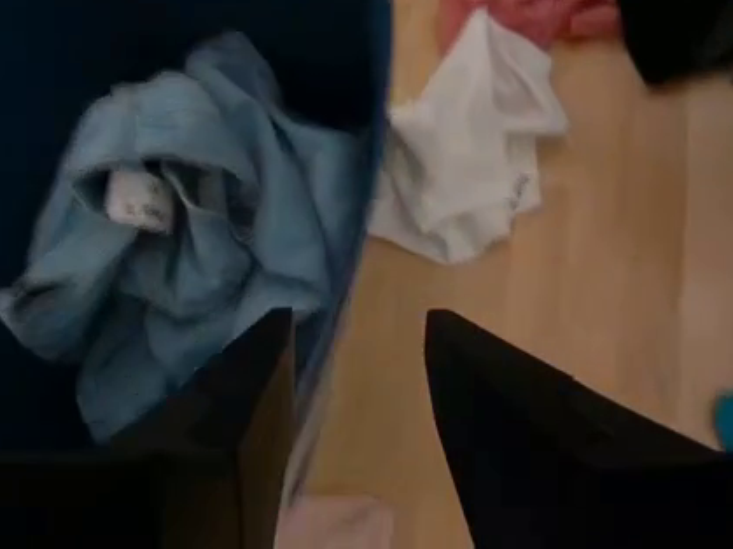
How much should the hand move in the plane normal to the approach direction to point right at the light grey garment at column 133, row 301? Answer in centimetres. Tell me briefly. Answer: Move the gripper 14.3 cm left and 13.2 cm down.
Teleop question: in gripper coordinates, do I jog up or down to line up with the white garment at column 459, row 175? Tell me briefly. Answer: The gripper should go down.
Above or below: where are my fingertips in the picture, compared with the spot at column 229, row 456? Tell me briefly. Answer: In the picture, the fingertips are above the spot at column 229, row 456.
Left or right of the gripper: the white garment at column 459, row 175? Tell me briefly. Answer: Right, as far as I can tell.
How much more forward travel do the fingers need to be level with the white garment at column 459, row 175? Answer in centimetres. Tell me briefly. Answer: 36.3 cm or so.
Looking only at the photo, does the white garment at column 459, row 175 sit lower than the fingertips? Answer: No.
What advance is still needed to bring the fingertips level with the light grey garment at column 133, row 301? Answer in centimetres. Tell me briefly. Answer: About 28.3 cm.
